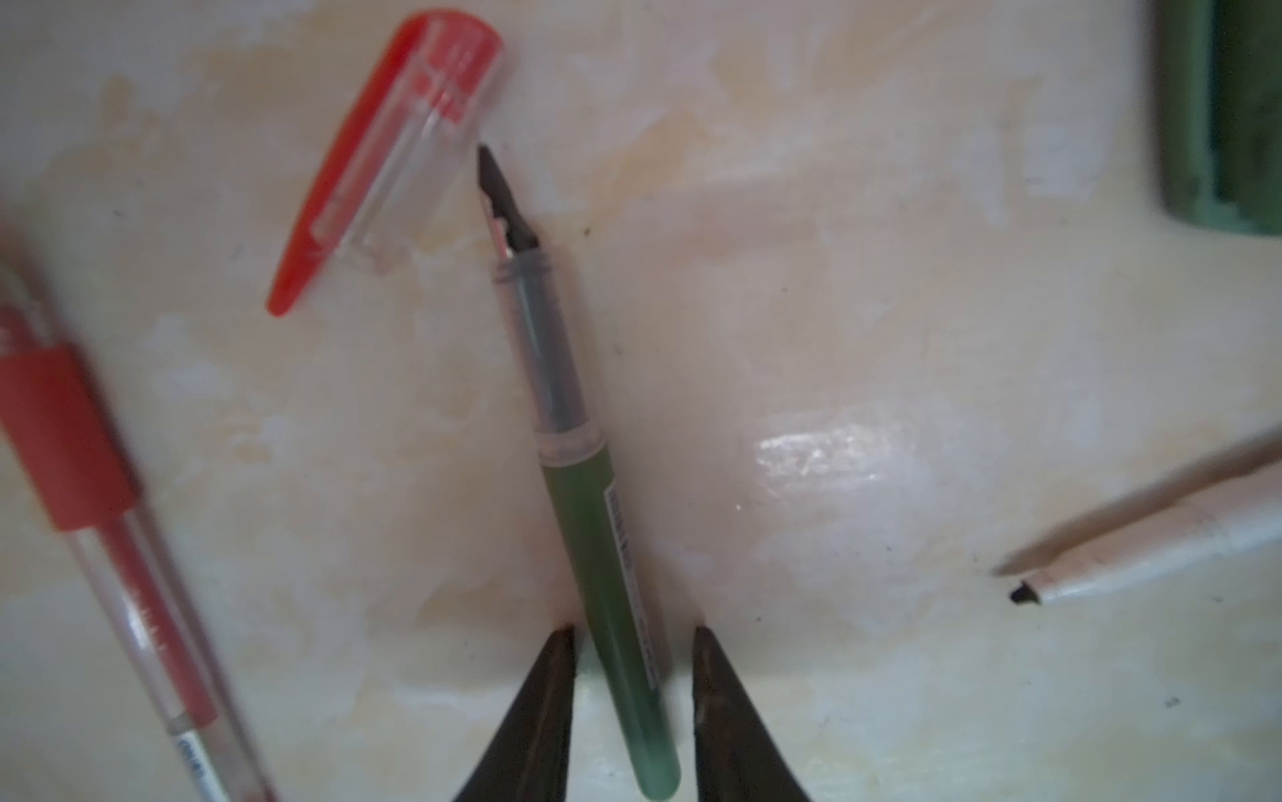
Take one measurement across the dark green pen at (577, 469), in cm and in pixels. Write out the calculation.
True span ≈ 1.2 cm
Endpoints: (544, 480), (611, 460)
Apparent span = sqrt((611 - 544)^2 + (480 - 460)^2) = 70 px
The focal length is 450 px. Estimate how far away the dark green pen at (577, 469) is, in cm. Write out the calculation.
Distance from the camera = focal length * true span / apparent span = 450 * 1.2 / 70 = 7.7 cm
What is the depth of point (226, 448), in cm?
8.5
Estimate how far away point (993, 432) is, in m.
0.081
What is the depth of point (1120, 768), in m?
0.106
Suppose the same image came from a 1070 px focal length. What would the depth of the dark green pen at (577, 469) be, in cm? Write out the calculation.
Distance from the camera = focal length * true span / apparent span = 1070 * 1.2 / 70 = 18.3 cm
